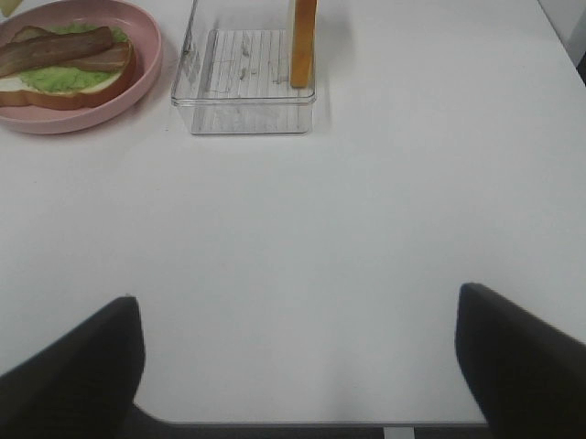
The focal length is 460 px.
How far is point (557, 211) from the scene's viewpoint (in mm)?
391

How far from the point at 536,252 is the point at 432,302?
0.321 ft

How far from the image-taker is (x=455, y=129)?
44.9 centimetres

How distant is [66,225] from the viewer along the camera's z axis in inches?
15.60

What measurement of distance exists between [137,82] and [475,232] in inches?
13.67

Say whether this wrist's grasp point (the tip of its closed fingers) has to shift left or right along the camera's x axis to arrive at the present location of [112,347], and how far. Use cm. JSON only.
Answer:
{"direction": "left", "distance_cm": 4.0}

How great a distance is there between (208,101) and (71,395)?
1.157 ft

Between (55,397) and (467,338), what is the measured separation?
90 millimetres

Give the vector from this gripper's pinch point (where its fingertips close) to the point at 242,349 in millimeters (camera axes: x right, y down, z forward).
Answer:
(-37, 74, 209)

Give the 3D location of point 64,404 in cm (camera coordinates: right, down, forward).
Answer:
(-4.1, 3.6, 8.4)

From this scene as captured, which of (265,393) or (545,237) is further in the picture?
(545,237)

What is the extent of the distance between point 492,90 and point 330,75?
0.551 feet

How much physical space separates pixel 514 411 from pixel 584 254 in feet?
1.082

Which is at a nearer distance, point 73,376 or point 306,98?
point 73,376

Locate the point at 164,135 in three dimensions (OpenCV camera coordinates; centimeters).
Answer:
(-12.8, -6.7, 45.5)

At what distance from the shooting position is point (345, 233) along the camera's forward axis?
0.383 m

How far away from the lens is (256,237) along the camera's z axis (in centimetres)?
38.4

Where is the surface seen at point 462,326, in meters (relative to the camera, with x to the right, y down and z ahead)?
(0.043, 0.031, 0.116)

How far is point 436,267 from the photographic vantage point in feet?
1.191

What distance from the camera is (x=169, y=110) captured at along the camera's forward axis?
18.77 inches

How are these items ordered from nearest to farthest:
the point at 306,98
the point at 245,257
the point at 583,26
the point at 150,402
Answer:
1. the point at 150,402
2. the point at 245,257
3. the point at 306,98
4. the point at 583,26

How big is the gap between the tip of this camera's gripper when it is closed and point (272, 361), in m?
0.220

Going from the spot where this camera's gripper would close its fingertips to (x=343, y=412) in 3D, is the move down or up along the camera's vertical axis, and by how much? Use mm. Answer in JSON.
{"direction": "down", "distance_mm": 107}

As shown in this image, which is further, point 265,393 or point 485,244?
point 485,244

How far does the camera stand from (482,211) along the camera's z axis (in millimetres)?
392

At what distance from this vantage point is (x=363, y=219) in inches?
15.41

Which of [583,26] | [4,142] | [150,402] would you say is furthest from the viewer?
[583,26]
